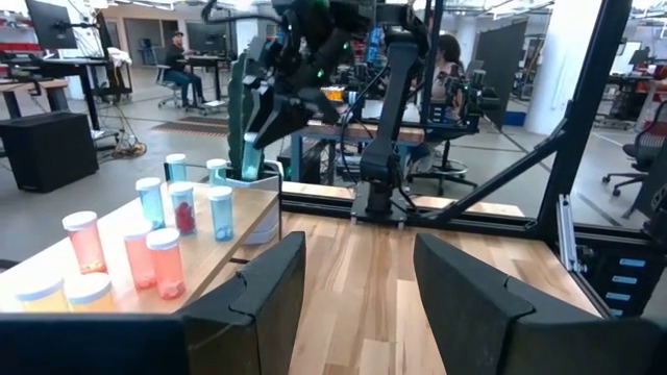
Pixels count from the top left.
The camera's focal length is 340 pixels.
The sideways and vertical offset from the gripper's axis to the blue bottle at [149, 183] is 23 cm left and 7 cm down.
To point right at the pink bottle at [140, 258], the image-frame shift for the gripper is down.
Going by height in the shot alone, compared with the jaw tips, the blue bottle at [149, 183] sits higher.
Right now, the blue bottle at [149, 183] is 38 cm from the gripper tips.
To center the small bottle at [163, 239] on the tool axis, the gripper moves 16 cm left and 8 cm down.
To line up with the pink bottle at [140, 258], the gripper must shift left.
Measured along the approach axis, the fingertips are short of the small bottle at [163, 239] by 16 cm.
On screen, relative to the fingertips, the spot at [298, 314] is lower.
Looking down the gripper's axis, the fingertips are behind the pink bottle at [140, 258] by 17 cm.
